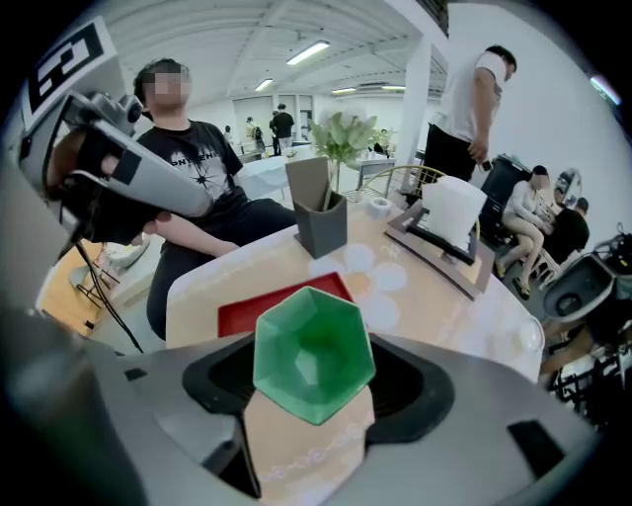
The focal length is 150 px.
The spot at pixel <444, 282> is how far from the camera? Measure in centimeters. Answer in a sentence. The spot at pixel <444, 282> lies at roughly 22.8cm from the camera.
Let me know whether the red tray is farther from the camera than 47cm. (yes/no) no
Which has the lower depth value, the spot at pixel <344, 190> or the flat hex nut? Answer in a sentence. I can't answer that: there isn't a flat hex nut in the photo.
